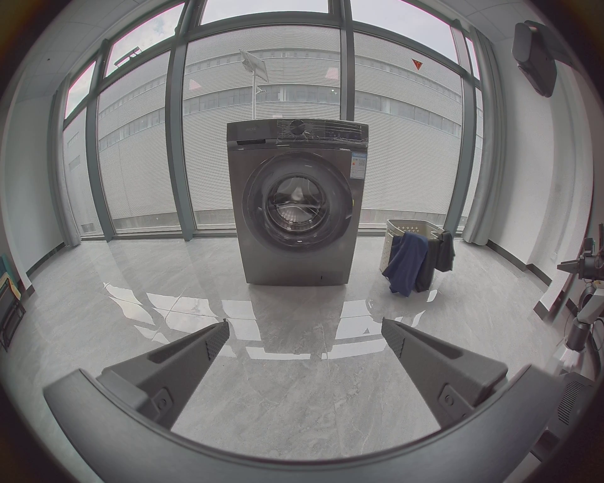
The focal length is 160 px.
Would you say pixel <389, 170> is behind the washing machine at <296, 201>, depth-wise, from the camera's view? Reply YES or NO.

YES

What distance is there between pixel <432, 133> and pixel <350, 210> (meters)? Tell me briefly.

That's roughly 1.53 m.

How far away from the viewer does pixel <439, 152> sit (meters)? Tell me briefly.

1.27 m from the camera.

